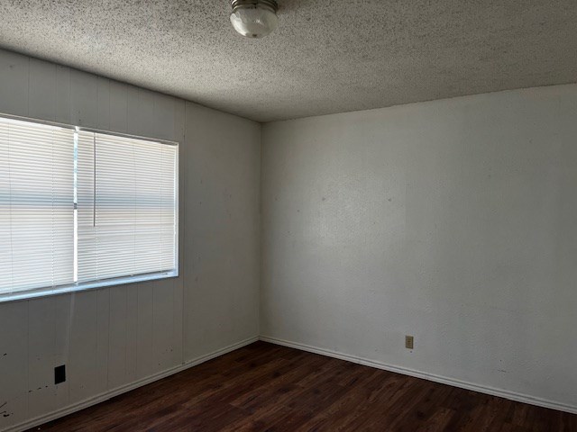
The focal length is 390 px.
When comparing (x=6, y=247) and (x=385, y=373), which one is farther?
(x=385, y=373)

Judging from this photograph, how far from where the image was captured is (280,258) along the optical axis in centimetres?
449

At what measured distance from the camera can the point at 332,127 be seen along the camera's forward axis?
410 cm

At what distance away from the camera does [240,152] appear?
432cm

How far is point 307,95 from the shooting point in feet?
11.4

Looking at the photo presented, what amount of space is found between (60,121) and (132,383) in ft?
6.98

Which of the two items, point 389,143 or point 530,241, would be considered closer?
point 530,241

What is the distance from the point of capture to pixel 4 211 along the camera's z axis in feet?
8.29

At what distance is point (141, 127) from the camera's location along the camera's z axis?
3.29 m

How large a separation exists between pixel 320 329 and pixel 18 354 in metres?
2.68

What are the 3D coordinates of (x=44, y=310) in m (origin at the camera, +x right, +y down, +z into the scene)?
(-1.67, 0.65, 2.70)

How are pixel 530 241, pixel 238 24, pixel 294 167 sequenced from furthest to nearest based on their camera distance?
pixel 294 167, pixel 530 241, pixel 238 24

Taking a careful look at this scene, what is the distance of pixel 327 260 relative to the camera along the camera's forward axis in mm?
4145

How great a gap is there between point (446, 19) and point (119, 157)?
2.51 metres

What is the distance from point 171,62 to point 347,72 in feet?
4.07

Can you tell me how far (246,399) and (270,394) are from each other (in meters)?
0.21

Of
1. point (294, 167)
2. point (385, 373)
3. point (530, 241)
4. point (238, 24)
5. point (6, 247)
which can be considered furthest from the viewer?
point (294, 167)

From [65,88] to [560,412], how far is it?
4.36 metres

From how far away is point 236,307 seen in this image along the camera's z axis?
4312 mm

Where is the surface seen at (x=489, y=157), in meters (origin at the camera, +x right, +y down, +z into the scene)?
(1.67, -0.48, 3.29)

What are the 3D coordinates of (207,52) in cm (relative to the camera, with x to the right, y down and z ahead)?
(-51, -104, 251)

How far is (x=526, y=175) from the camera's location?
3.14 metres

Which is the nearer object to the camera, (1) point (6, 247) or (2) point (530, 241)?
(1) point (6, 247)
